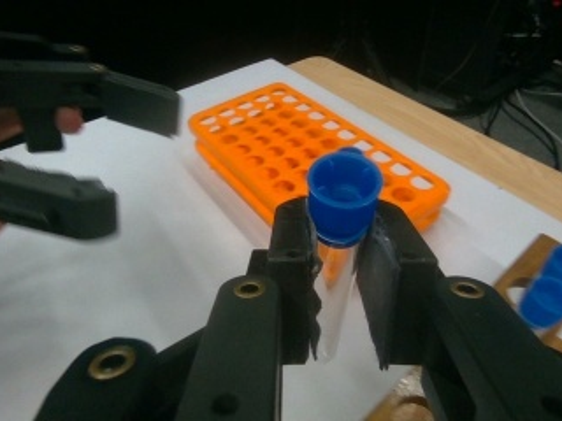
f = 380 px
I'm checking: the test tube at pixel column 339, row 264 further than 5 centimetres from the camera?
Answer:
Yes.
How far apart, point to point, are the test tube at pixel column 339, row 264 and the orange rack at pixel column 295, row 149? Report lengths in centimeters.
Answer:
26.4
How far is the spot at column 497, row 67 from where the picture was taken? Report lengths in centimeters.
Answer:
151.2
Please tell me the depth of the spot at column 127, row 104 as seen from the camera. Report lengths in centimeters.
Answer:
20.4
